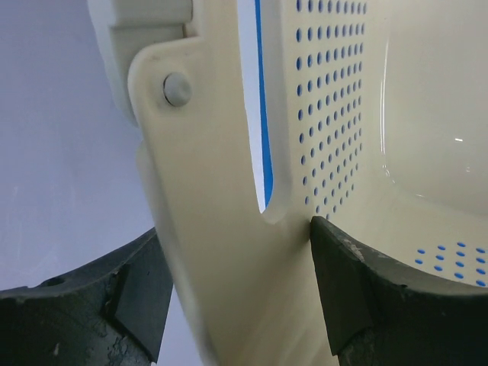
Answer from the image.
- In order to align with the cream perforated plastic basket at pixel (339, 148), should the arm translate left or right?
- right
- How far ahead of your fingertips is the cream perforated plastic basket, counting only the way the gripper faces?
- 0.043 metres
